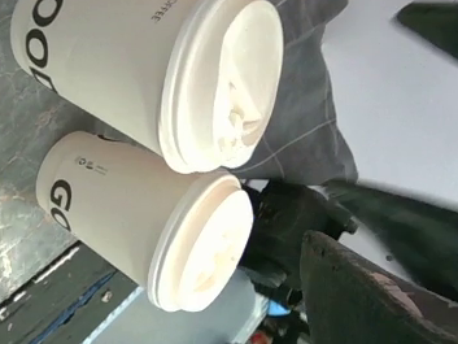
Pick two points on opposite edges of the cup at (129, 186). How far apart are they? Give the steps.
Real span ≈ 13.6 cm
Edges: (68, 135), (232, 272)
Span in pixels = √((232 − 68)² + (272 − 135)²) = 214 px
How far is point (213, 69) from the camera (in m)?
0.230
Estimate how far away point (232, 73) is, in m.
0.243
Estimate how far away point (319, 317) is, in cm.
12.7
